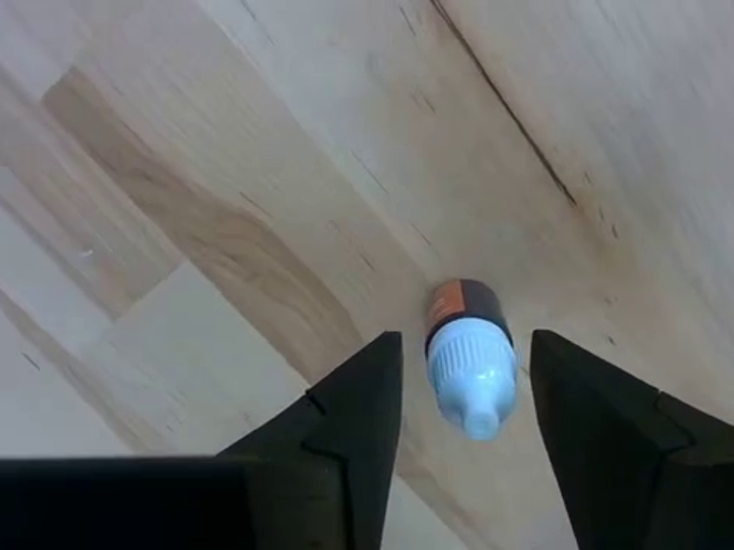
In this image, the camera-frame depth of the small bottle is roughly 9 centimetres.
